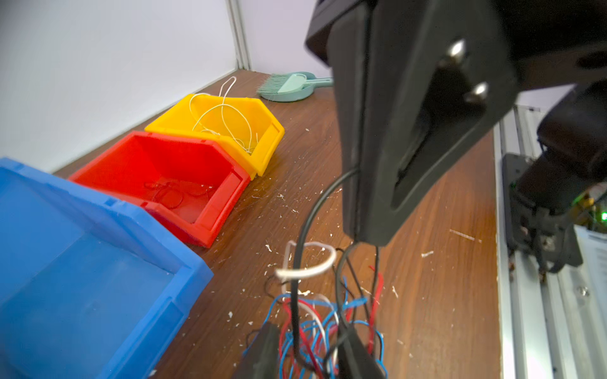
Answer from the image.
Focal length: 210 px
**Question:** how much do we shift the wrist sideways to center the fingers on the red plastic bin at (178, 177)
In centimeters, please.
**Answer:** 21.4 cm left.

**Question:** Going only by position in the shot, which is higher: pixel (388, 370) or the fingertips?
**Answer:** The fingertips.

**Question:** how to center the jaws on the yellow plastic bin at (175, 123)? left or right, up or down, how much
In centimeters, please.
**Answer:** 22.0 cm left, 4.2 cm up.

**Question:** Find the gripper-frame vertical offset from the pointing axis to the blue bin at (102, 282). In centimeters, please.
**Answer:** 10.1 cm down.

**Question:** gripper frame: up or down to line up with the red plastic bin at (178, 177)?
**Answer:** Down.

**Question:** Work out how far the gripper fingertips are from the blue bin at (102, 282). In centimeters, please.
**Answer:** 29.0 cm.

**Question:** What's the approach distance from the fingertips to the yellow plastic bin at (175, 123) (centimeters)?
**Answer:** 32.5 cm.

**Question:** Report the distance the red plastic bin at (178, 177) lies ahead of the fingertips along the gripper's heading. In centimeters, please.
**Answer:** 28.1 cm.

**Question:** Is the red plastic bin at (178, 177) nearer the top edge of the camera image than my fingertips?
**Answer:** Yes.

